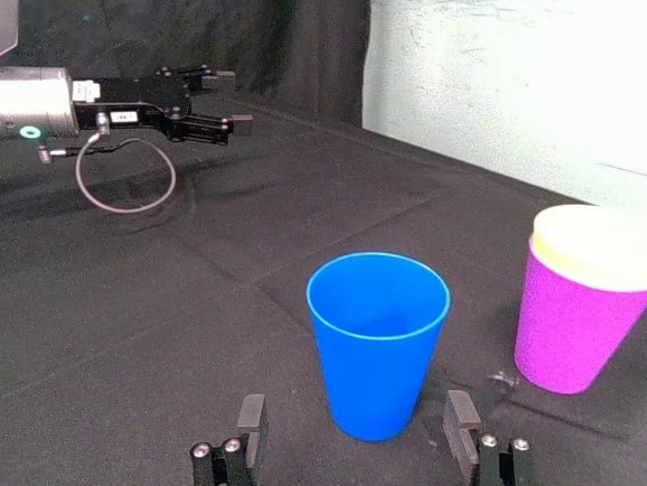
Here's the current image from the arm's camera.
Jaw opening for the blue cup at (378, 343), in centimetres?
=> 5.6 centimeters
What's the distance to the blue cup at (378, 343) from the camera position, in centimetres?
=> 17.4 centimeters
